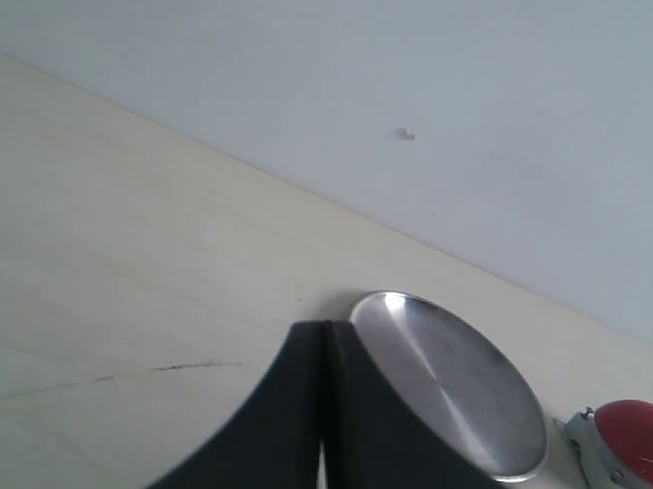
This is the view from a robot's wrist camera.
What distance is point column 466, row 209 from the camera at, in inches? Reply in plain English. Along the camera's viewing axis, point column 466, row 209 is 27.0 in out.
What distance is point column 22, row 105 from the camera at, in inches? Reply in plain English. Along the camera's viewing axis, point column 22, row 105 is 21.2 in out.
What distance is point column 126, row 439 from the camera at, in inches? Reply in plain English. Along the camera's viewing axis, point column 126, row 439 is 12.3 in out.
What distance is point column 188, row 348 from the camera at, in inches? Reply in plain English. Along the camera's viewing axis, point column 188, row 348 is 15.2 in out.
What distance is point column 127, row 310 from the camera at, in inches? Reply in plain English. Along the camera's viewing axis, point column 127, row 310 is 15.2 in out.
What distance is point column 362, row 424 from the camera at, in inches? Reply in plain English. Along the camera's viewing axis, point column 362, row 424 is 3.1 in out.
